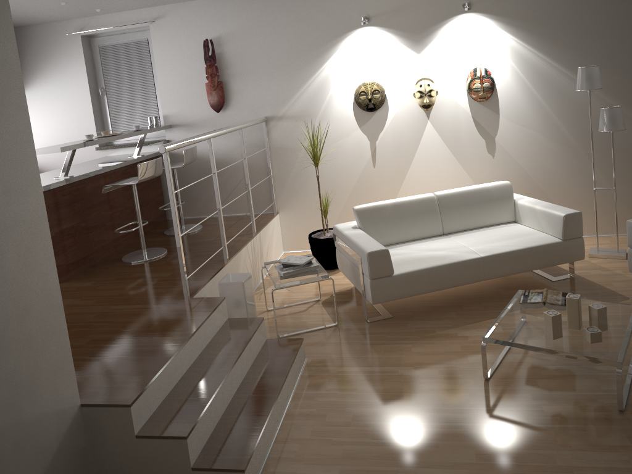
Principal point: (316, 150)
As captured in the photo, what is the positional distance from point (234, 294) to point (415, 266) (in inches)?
51.4

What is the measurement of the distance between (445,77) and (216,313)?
322cm

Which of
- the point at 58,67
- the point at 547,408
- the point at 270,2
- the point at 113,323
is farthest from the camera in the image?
the point at 58,67

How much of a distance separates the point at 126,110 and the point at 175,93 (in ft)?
2.36

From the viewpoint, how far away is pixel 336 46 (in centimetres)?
550

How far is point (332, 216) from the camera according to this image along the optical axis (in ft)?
18.9

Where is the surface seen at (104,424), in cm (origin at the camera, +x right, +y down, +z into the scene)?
(-96, 125, 247)

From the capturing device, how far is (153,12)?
5.83 m

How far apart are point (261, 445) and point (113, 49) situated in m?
4.82

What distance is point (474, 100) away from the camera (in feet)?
17.5

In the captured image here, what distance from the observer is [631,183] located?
5150 mm

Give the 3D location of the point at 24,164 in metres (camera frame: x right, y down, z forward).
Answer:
(-1.22, 0.06, 2.27)

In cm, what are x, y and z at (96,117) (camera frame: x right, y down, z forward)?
(-251, -38, 619)

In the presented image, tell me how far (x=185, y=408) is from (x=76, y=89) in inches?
179

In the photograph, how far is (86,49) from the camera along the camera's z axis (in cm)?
611

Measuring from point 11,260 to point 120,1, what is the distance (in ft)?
12.4

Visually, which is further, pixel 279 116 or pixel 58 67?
pixel 58 67

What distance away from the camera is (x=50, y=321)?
2.33 meters

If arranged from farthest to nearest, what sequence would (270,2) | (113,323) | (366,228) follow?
1. (270,2)
2. (366,228)
3. (113,323)

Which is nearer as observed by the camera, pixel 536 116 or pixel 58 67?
pixel 536 116

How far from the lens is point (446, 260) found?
398cm

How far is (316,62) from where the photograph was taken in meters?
5.57

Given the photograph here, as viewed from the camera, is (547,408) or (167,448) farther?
(547,408)
